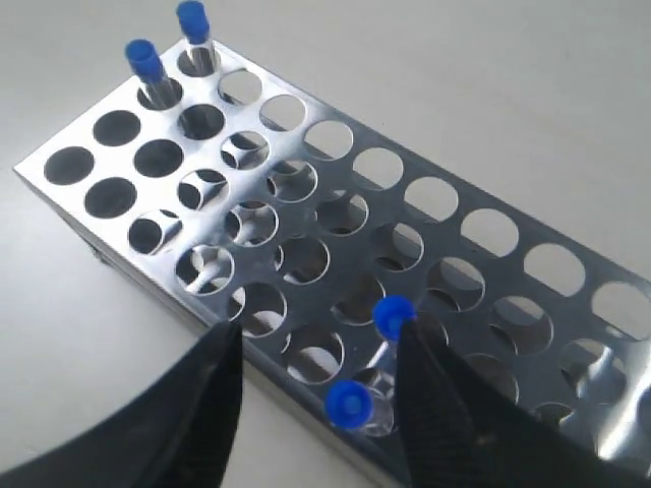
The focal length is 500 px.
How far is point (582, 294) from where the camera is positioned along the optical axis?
0.18 meters

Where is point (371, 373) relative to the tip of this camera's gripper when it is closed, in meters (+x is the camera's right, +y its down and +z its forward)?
(0.017, 0.019, 0.050)

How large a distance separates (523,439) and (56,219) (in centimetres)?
29.6

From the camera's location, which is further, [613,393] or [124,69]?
[124,69]

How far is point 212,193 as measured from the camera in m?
0.21

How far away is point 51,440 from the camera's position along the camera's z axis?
240 millimetres

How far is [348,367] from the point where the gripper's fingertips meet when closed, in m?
0.05

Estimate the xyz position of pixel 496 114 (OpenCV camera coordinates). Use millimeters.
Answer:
(115, -72, 335)

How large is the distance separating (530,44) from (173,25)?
0.871 feet

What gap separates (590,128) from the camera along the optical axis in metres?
0.33

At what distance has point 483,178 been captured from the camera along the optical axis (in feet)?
1.02

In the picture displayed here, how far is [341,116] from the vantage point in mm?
223

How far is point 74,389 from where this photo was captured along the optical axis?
0.25m

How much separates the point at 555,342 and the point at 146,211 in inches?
6.36

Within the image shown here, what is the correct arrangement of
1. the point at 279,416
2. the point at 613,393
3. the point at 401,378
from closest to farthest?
the point at 401,378 → the point at 613,393 → the point at 279,416

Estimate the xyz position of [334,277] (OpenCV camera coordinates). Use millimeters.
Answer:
(4, 21, 188)

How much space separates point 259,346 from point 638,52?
350 millimetres

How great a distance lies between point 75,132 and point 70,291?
10.1cm

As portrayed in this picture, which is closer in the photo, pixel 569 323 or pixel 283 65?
pixel 569 323

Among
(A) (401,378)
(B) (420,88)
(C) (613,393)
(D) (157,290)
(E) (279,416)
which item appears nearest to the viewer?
(A) (401,378)

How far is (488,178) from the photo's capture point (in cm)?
31.0

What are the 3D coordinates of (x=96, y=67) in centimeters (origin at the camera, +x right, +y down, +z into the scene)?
(-16.3, -11.1, 36.2)

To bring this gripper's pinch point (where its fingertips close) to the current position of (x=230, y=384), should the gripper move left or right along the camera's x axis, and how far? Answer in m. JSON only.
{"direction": "left", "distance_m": 0.019}

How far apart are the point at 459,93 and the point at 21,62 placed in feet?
1.03

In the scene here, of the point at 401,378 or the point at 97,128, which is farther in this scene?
the point at 97,128

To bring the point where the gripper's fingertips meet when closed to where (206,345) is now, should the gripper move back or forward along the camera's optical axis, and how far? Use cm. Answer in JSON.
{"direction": "back", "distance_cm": 2.0}

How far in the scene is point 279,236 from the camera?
0.20m
